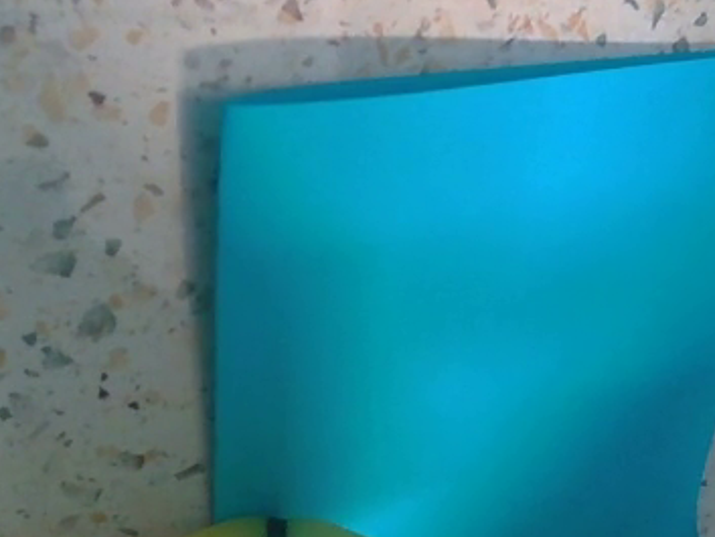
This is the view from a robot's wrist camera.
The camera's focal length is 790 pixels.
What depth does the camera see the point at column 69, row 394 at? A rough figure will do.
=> Approx. 0.07 metres
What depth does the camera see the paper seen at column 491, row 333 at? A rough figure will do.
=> Approx. 0.10 metres
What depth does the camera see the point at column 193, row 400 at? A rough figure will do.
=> Approx. 0.08 metres
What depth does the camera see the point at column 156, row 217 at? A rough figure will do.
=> Approx. 0.07 metres
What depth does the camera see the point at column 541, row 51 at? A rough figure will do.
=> Approx. 0.09 metres
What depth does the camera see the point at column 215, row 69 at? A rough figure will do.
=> Approx. 0.07 metres
